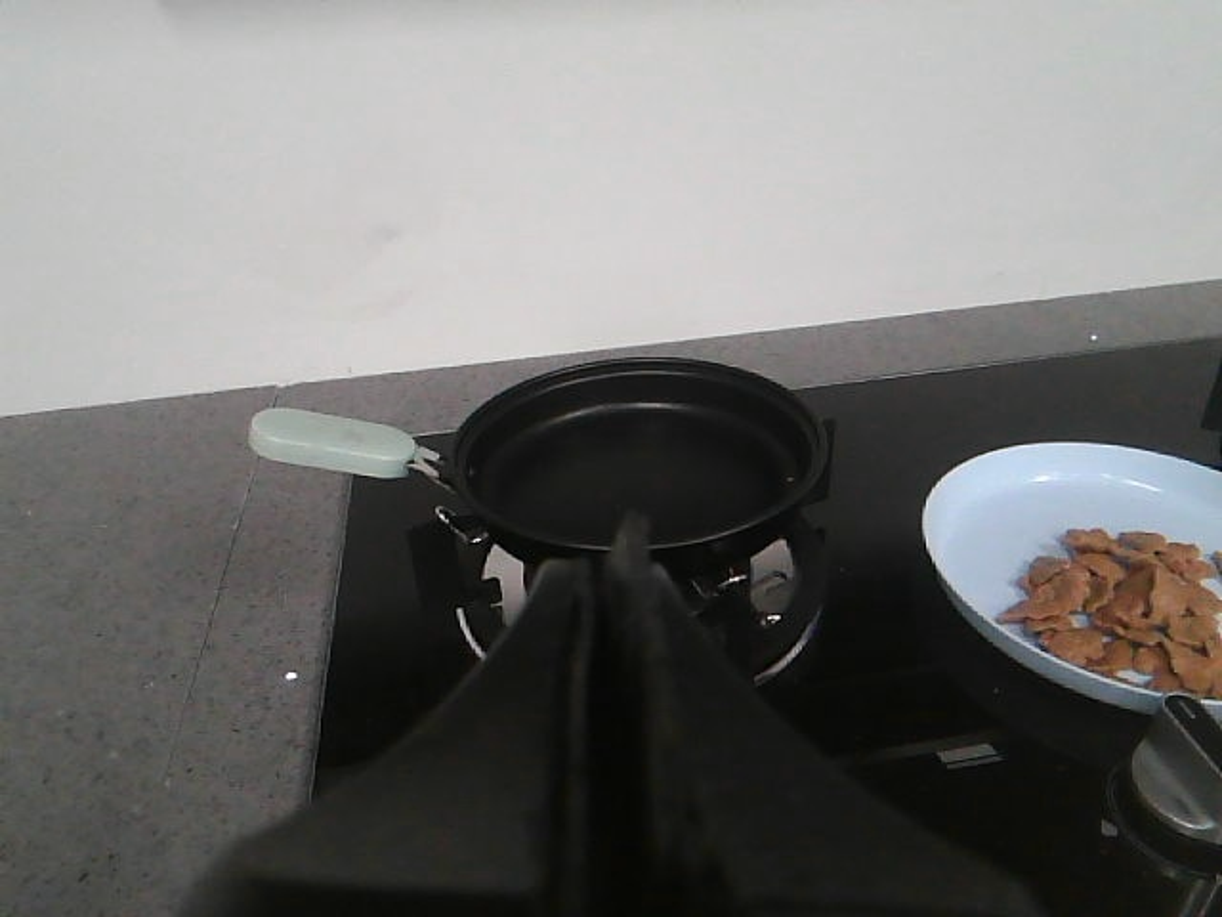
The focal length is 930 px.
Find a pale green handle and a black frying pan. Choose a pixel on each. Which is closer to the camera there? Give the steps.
Pale green handle: pixel (287, 434), depth: about 37.5 cm
Black frying pan: pixel (701, 447), depth: about 45.3 cm
Comparison: 37.5 < 45.3
Closer: pale green handle
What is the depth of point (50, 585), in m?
0.49
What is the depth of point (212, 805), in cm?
36.8
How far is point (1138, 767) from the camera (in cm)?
33.4
